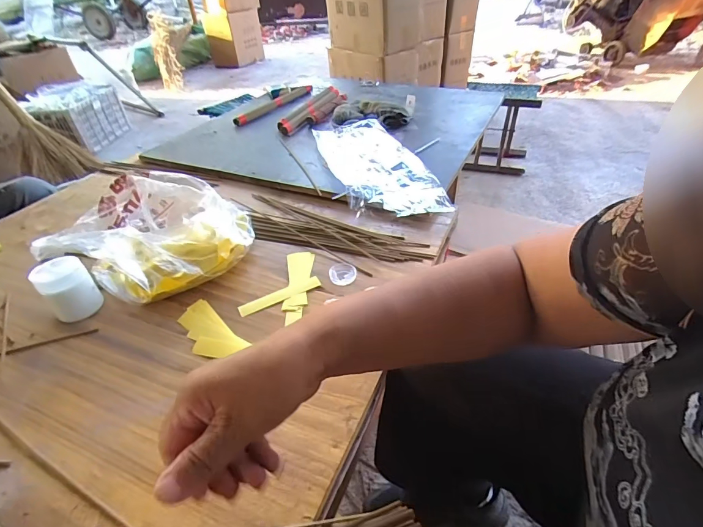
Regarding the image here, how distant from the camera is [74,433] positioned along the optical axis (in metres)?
0.37

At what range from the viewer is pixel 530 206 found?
139.5 centimetres

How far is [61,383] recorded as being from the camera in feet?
1.36

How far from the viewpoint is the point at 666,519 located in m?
0.17

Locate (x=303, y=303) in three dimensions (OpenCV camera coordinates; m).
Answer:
(-0.062, 0.052, 0.489)

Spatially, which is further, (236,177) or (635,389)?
(236,177)

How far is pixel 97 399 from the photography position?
0.40 metres

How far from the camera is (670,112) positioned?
6.380ft

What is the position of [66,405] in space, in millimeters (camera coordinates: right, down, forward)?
(-298, 149, 394)

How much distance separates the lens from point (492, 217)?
1321mm

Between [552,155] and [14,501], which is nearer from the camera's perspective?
[14,501]

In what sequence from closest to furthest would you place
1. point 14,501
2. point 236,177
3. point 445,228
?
point 14,501, point 445,228, point 236,177

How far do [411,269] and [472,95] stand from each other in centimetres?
73.9

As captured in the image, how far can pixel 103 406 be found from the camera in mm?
391

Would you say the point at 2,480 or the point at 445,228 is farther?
the point at 445,228

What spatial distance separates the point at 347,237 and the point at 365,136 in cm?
32.4

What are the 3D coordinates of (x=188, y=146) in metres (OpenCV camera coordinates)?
(-0.384, -0.275, 0.885)

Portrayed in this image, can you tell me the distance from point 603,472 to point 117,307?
1.772 ft

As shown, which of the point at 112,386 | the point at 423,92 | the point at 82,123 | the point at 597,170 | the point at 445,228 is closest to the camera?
the point at 112,386

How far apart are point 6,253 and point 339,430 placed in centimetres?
63.3

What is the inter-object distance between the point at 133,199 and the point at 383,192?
0.43 m

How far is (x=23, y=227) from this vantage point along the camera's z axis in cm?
67.4

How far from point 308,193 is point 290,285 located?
240 millimetres
